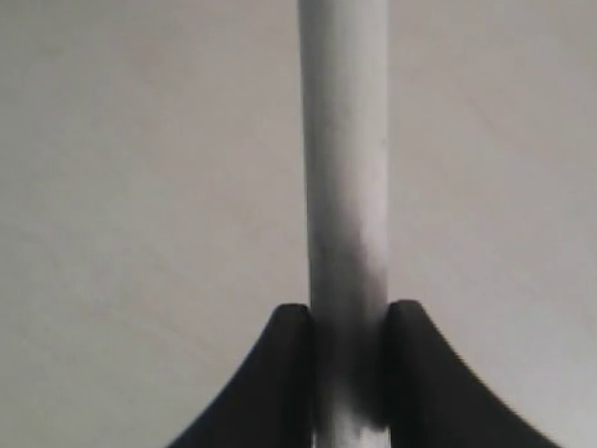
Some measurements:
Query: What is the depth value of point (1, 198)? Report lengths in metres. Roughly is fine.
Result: Somewhere near 0.24 metres.
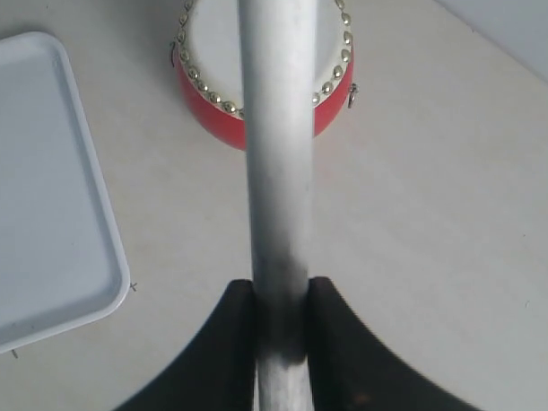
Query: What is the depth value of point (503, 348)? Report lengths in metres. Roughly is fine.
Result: Somewhere near 0.38 metres.
